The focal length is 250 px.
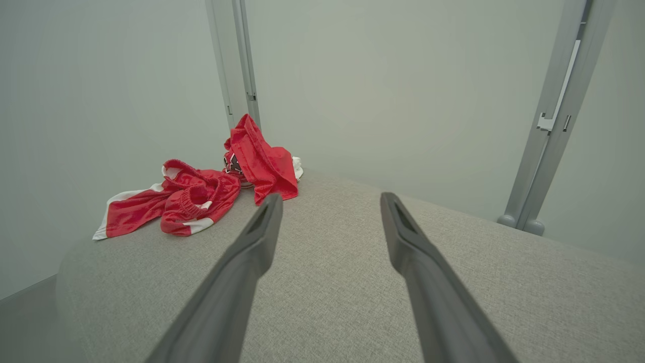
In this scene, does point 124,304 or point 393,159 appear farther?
point 393,159

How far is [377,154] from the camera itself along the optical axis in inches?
28.03

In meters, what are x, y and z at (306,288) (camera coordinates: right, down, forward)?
(-0.016, 0.112, 0.256)

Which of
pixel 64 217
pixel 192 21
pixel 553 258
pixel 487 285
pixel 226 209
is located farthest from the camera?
pixel 192 21

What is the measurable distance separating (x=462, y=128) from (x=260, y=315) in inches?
22.11

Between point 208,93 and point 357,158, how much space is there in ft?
1.696

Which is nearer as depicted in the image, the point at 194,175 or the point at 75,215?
the point at 194,175

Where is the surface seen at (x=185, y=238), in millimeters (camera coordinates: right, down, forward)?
(-188, 81, 339)

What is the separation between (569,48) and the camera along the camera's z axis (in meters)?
0.418

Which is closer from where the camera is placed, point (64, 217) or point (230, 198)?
point (230, 198)

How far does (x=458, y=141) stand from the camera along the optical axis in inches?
22.85

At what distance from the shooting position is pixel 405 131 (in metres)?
0.643

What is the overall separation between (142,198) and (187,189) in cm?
11.4

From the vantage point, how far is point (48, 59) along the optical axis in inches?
19.36

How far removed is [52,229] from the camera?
0.559 meters

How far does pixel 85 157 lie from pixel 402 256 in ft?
2.579

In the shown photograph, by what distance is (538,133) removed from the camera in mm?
493

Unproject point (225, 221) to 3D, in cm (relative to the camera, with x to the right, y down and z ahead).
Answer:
(-14.5, 6.2, 37.2)

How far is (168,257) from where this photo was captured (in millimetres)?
307

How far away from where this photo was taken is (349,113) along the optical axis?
714mm

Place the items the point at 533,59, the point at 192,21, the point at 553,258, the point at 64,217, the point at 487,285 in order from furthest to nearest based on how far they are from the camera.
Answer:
the point at 192,21, the point at 64,217, the point at 533,59, the point at 553,258, the point at 487,285

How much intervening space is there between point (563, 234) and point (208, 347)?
74.3cm

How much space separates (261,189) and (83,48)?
0.552m
